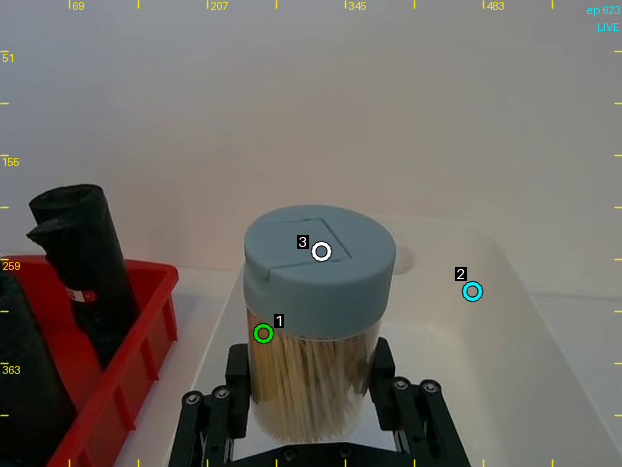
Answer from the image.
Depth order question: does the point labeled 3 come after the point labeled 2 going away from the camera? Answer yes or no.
No.
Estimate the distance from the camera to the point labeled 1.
Roughly 12.8cm.
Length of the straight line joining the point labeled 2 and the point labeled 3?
Roughly 28.2cm.
